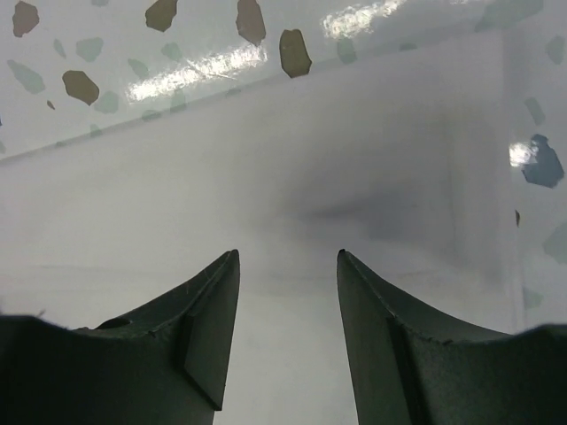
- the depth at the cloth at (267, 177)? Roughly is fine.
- about 16 centimeters
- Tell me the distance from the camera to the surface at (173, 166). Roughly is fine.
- about 18 centimeters
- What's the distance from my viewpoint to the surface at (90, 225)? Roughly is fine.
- about 21 centimeters
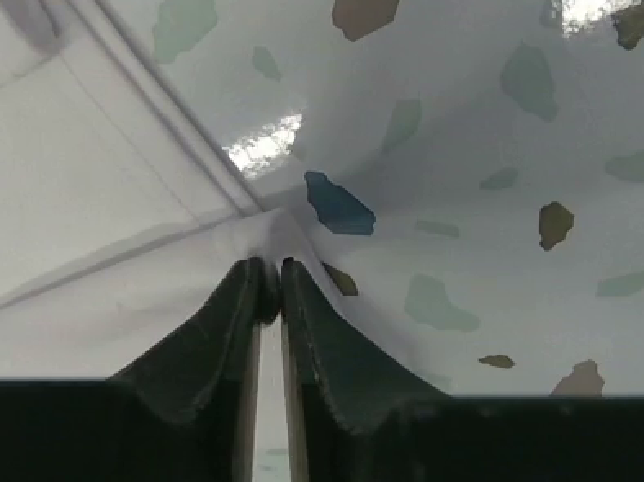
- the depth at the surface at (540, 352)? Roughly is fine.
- about 17 centimeters
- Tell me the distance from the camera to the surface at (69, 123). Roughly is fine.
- about 16 centimeters
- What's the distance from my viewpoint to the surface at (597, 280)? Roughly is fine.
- about 15 centimeters
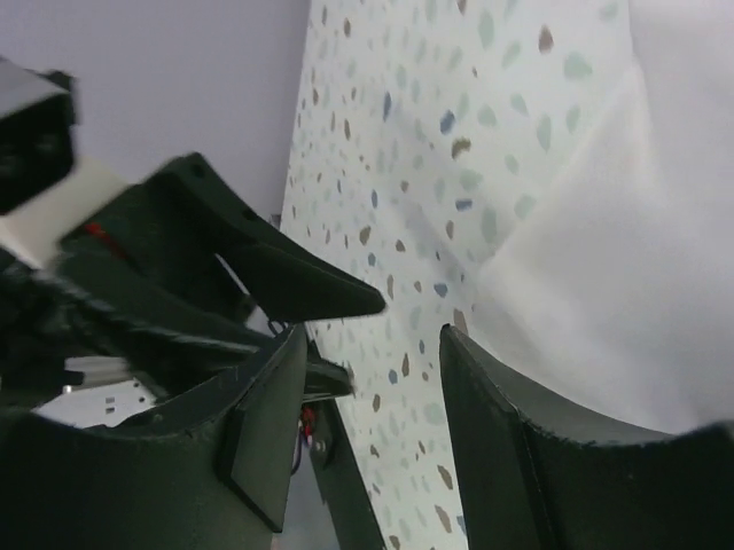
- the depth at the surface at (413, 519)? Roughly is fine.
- about 34 centimeters
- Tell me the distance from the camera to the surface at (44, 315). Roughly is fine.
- about 21 centimeters
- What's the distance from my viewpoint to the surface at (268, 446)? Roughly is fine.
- about 10 centimeters
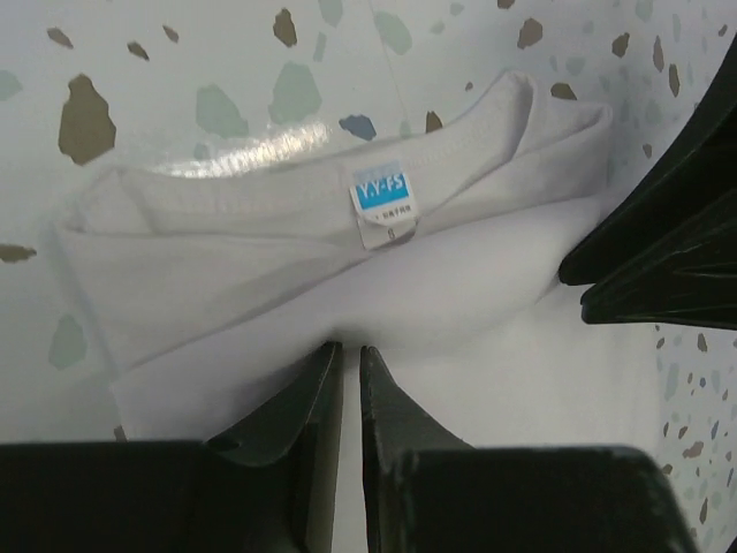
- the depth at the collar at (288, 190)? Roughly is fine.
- about 16 centimeters
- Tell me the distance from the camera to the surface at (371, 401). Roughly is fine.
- about 10 centimeters
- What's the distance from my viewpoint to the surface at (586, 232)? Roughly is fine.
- about 22 centimeters
